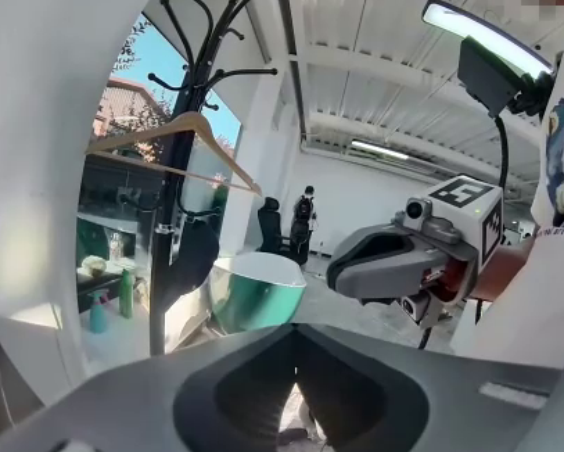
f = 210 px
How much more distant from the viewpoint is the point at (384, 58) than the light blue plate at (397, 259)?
Not in view
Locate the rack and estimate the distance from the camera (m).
(200, 79), 0.47 metres
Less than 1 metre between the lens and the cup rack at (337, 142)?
Not in this picture
